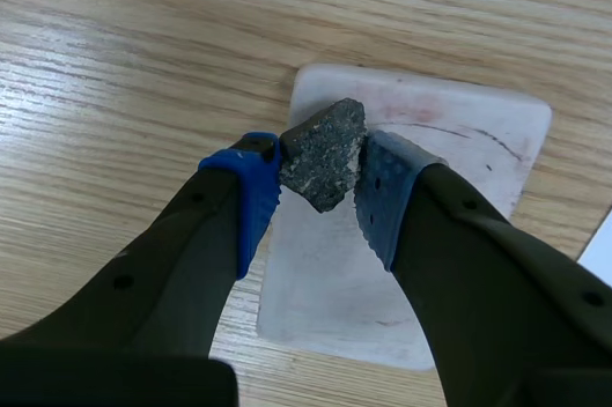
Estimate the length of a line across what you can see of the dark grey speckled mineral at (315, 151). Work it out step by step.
Physical size ~ 2.2 cm
Opposite edges: (280, 144), (358, 160)
Size in the image = sqrt((358 - 280)**2 + (160 - 144)**2) = 80 px
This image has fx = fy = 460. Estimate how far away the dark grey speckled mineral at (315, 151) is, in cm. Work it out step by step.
Distance = focal length * physical size / size in the image = 460 * 2.2 / 80 = 12.7 cm
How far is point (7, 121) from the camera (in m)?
0.14
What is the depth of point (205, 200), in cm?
9.9
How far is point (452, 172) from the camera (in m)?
0.11
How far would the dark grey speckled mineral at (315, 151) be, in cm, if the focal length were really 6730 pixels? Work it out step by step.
Distance = focal length * physical size / size in the image = 6730 * 2.2 / 80 = 185.1 cm
